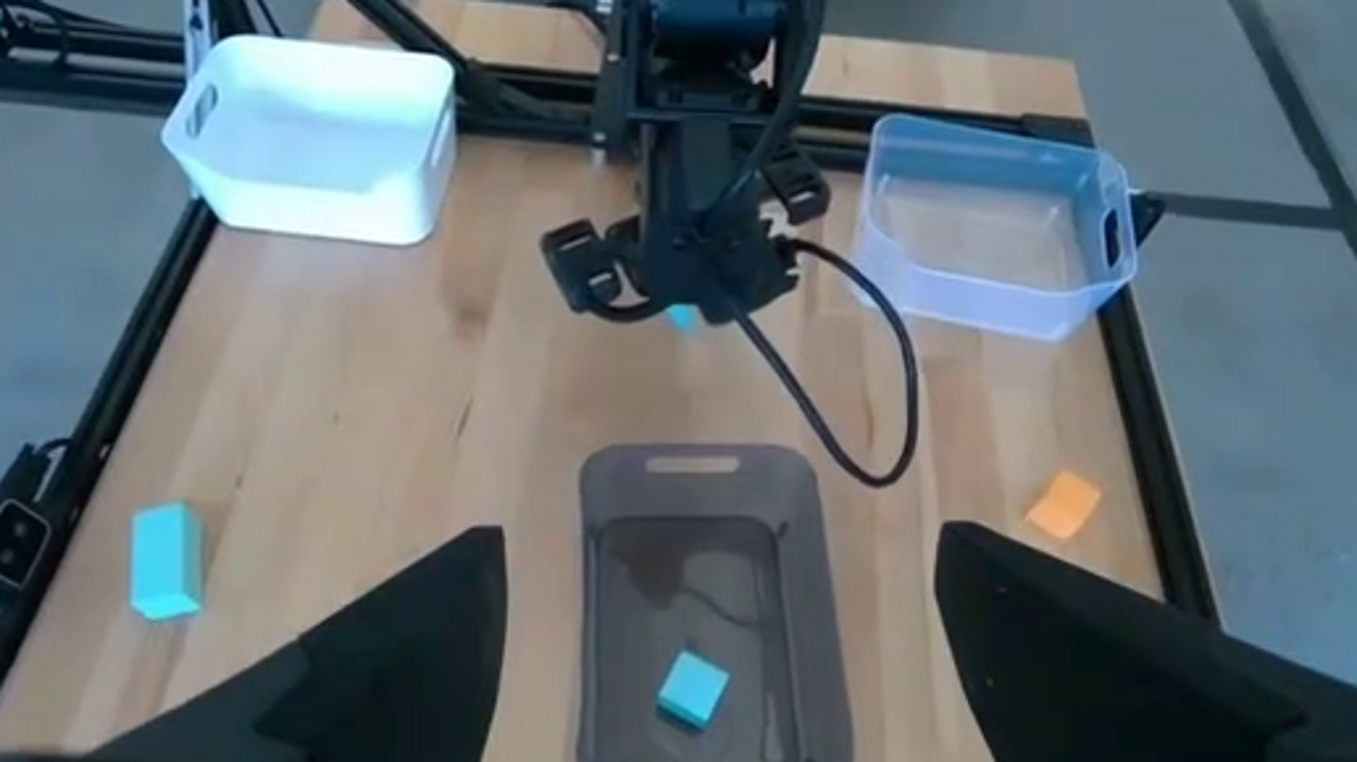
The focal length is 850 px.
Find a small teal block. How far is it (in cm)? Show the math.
Location: (166, 542)
Opposite edges: (166, 505), (166, 618)
Size in pixels = 618 - 505 = 113 px
Real size ~ 7.0 cm
Distance = focal length * real size / size in pixels = 850 * 7.0 / 113 = 52.7 cm
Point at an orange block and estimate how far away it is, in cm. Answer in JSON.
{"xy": [1061, 513], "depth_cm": 56.9}
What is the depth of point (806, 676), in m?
0.524
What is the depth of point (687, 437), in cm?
61.3
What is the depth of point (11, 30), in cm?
76.6
